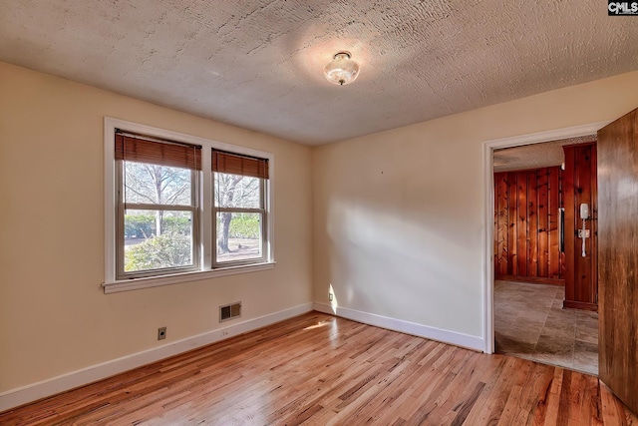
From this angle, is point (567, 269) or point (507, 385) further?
point (567, 269)

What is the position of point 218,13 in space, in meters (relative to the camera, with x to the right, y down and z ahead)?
(-0.57, -1.13, 1.75)

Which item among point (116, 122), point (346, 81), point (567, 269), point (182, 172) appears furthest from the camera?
point (567, 269)

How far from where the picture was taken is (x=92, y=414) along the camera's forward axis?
218 cm

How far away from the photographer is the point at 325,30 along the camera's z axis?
1906 mm

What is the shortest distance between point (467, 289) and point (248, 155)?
298 centimetres

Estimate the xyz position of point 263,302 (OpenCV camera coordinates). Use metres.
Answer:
(-0.72, 1.17, 4.02)

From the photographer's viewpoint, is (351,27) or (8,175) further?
(8,175)

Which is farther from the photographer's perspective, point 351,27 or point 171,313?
point 171,313

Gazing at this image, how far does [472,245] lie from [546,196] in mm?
5044

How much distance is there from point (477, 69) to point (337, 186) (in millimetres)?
2417

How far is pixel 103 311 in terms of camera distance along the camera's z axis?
8.84 ft

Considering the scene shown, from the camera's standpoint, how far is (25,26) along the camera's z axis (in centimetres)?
184

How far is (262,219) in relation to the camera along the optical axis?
13.6 feet

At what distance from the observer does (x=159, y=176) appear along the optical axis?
10.3ft

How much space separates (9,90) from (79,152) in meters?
0.57

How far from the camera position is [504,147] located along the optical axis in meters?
3.12

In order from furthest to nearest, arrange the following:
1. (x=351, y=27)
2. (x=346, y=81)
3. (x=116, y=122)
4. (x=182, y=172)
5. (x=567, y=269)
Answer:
(x=567, y=269) → (x=182, y=172) → (x=116, y=122) → (x=346, y=81) → (x=351, y=27)

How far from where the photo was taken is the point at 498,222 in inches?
295

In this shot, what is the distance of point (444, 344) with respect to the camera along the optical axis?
3.37 meters

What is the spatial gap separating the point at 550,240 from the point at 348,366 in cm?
632

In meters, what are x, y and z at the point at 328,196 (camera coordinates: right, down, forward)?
(0.14, -0.25, 4.60)

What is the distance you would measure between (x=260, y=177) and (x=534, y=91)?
308 cm
